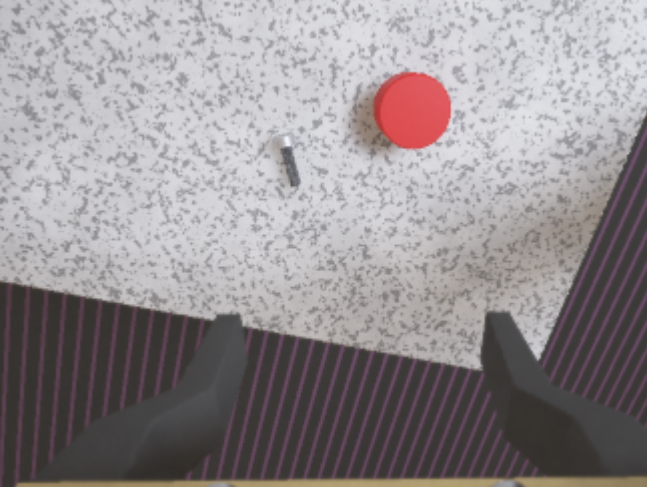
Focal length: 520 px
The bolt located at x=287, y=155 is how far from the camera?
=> about 352 mm
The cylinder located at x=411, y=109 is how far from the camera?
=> about 324 mm
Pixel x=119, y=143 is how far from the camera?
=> about 358 mm
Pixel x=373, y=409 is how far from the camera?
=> about 1318 mm
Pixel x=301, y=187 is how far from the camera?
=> about 370 mm
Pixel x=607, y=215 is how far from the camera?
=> about 1160 mm
